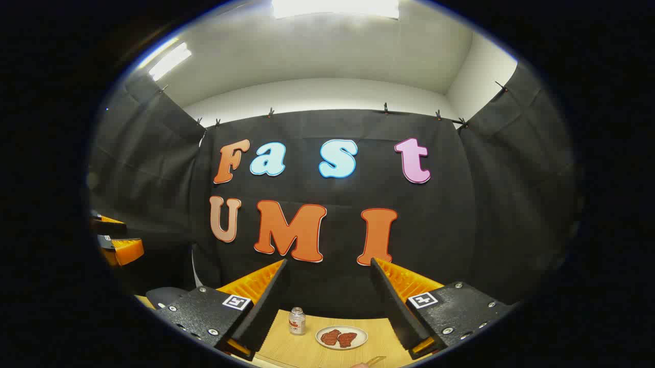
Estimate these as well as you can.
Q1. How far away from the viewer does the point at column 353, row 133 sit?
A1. Roughly 87.2 centimeters.

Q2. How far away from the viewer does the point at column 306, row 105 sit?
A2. Roughly 199.1 centimeters.

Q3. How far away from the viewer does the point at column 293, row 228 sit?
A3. Roughly 73.9 centimeters.

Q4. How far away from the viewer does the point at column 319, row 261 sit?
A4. Roughly 67.8 centimeters.

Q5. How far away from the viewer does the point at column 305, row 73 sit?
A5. Roughly 208.6 centimeters.

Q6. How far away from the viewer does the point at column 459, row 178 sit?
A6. Roughly 68.8 centimeters.

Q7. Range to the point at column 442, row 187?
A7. 69.2 centimeters.

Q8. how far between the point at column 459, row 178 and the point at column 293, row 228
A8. Around 92.9 centimeters, point to point.

